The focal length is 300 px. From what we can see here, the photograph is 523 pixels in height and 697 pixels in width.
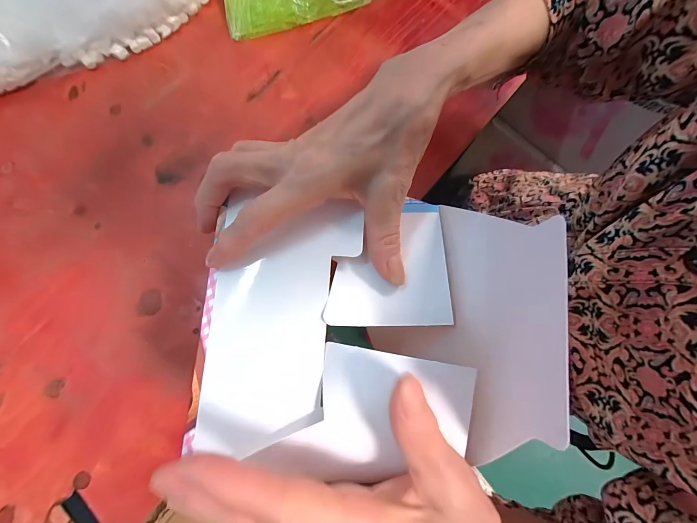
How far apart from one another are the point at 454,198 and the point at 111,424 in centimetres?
49.4

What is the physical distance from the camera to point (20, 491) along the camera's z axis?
285mm

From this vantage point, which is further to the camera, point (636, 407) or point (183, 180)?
point (183, 180)

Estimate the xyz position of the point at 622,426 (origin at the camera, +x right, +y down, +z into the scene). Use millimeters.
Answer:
(204, 123, 225)

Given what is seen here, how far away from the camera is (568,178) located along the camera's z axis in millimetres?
394

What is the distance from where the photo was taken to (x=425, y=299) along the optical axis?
0.183m

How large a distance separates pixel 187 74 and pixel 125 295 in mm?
271

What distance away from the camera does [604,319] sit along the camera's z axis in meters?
0.236

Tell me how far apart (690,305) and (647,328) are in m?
0.032

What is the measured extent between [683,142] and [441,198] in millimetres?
286

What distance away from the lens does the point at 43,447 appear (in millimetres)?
293

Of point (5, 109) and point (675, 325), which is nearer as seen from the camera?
point (675, 325)

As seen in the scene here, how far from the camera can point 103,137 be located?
13.65 inches

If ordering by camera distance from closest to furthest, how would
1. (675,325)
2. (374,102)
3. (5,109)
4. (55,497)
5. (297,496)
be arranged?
1. (297,496)
2. (374,102)
3. (675,325)
4. (55,497)
5. (5,109)

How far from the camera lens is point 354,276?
180mm

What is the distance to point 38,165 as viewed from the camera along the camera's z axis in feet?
1.117

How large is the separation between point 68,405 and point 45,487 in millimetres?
73

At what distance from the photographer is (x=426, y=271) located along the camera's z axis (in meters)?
0.189

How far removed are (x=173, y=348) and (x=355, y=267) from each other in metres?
0.242

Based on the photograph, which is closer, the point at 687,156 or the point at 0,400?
the point at 687,156

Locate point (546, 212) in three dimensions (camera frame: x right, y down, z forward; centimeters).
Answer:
(22.8, -5.7, 34.8)

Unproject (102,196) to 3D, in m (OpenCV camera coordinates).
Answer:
(-0.273, -0.073, 0.335)

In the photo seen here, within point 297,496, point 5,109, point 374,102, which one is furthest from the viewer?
point 5,109
